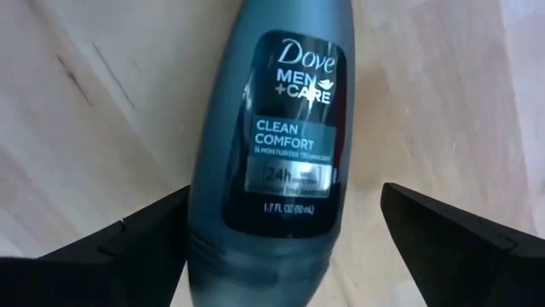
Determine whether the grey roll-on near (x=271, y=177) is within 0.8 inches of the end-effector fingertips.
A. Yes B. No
B.
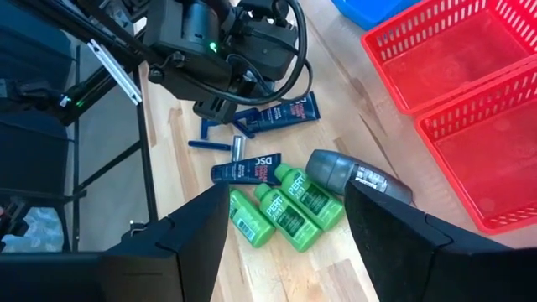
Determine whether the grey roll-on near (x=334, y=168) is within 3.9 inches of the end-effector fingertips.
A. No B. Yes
A.
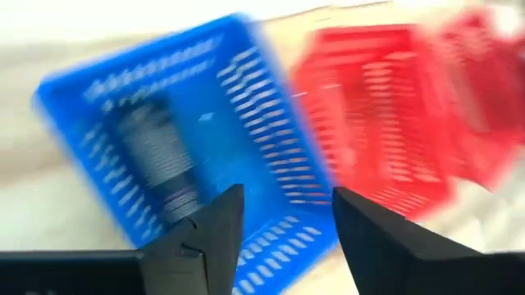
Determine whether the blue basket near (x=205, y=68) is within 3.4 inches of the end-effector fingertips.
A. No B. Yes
A.
